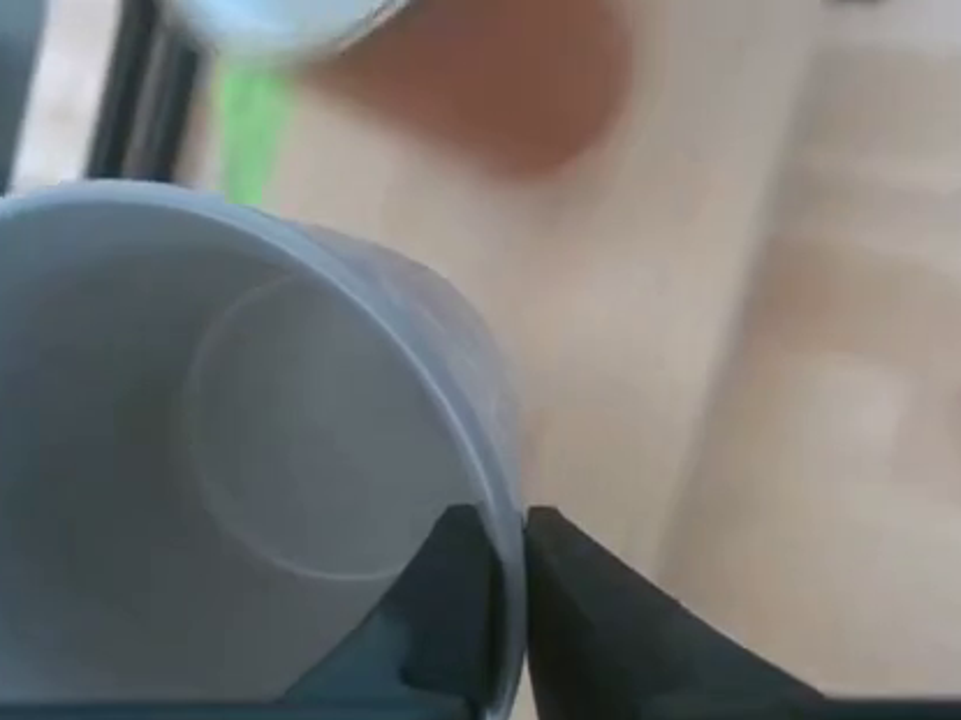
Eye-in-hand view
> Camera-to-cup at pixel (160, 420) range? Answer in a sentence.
The cup at pixel (160, 420) sits about 16.1 centimeters away.
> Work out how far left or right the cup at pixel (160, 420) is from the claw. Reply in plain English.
7.1 centimeters to the left to line up with the cup at pixel (160, 420).
